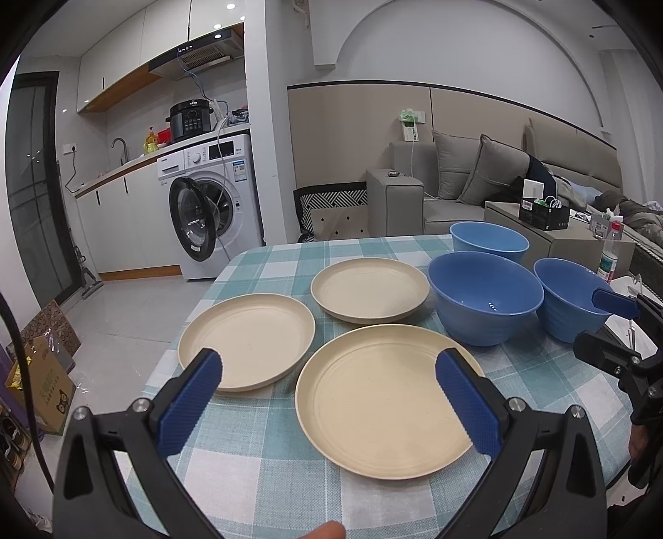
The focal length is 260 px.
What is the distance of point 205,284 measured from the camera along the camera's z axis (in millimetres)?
1499

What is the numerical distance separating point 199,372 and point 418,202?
3.774 ft

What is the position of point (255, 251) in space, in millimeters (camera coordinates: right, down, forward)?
(-206, -48, 668)

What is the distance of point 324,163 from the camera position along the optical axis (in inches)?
69.38

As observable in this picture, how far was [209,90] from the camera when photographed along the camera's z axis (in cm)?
149.6

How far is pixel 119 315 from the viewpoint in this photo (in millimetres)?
1217

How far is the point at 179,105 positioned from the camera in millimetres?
1121

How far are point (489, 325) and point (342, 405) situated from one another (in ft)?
0.590

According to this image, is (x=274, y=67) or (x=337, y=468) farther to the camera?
(x=274, y=67)

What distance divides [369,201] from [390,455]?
5.552 ft

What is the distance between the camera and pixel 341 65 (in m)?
1.448

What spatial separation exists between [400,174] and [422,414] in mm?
1267

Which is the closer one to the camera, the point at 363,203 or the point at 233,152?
the point at 233,152

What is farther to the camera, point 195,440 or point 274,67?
point 274,67

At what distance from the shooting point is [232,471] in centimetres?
17.1

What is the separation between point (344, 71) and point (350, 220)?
1183 mm

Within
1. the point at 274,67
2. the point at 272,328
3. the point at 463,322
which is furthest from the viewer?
the point at 274,67

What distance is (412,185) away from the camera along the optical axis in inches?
41.66

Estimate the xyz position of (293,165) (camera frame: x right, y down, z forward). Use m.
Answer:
(-0.275, -0.754, 1.724)

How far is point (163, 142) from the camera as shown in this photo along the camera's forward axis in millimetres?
1490

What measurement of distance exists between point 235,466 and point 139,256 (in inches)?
79.80

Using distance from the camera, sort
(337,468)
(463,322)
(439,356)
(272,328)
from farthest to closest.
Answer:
(272,328), (463,322), (337,468), (439,356)

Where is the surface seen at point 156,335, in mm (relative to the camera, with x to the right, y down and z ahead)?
(-899, 332, 1058)
